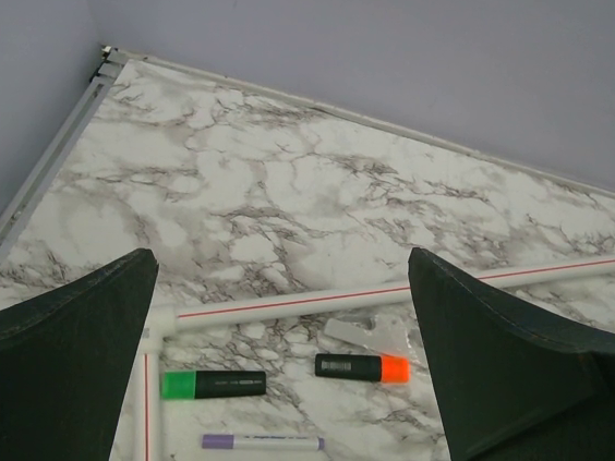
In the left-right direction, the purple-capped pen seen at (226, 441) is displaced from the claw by 67 mm to the left.
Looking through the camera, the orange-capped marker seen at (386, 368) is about 471 mm away.
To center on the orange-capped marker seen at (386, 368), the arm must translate right.
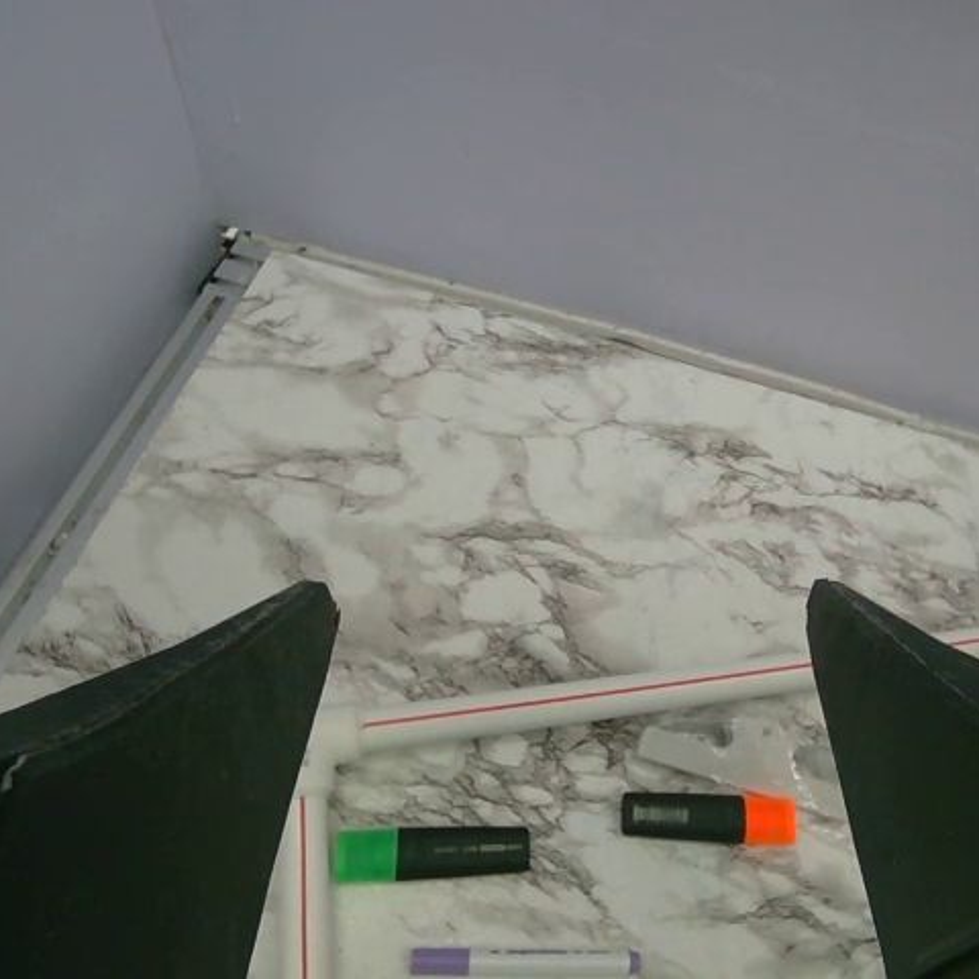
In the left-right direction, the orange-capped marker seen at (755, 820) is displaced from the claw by 95 mm to the right.
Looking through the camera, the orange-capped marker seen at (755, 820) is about 472 mm away.
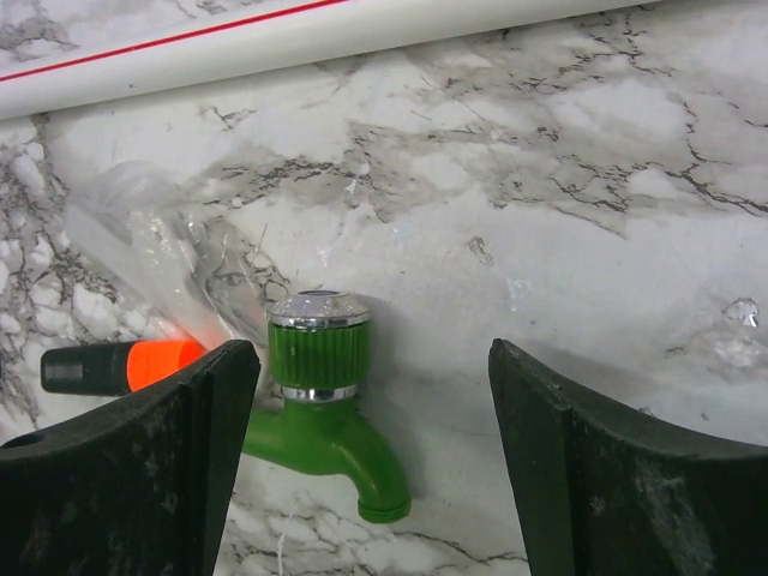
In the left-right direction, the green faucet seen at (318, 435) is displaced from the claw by 19 mm to the left.
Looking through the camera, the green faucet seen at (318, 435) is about 171 mm away.
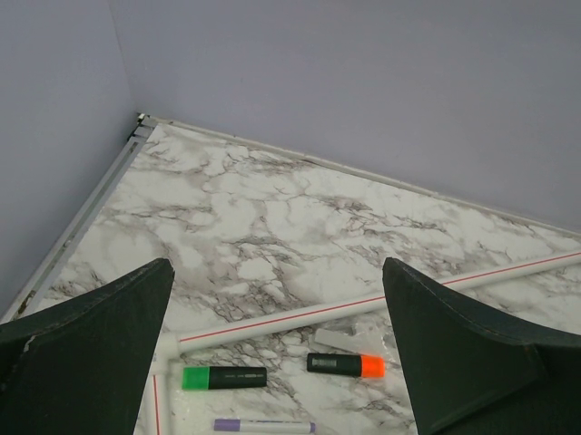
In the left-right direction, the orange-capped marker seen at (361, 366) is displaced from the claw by 98 mm to the right.
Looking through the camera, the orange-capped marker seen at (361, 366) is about 475 mm away.
